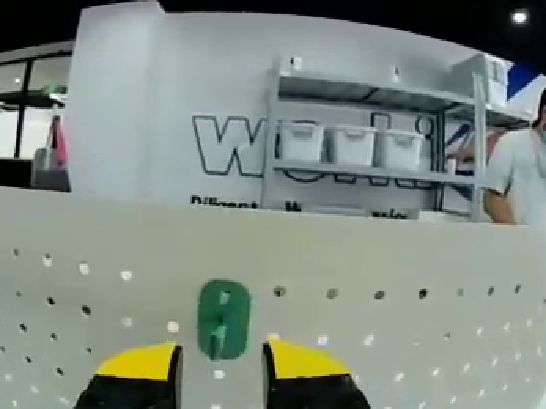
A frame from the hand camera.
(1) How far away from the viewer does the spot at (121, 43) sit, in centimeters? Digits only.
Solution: 220
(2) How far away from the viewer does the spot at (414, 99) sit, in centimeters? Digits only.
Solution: 224
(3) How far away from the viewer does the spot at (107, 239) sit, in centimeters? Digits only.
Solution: 15
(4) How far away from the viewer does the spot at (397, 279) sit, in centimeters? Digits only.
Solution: 16
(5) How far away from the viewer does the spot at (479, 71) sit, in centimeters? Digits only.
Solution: 214
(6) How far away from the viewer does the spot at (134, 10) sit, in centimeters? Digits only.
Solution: 220
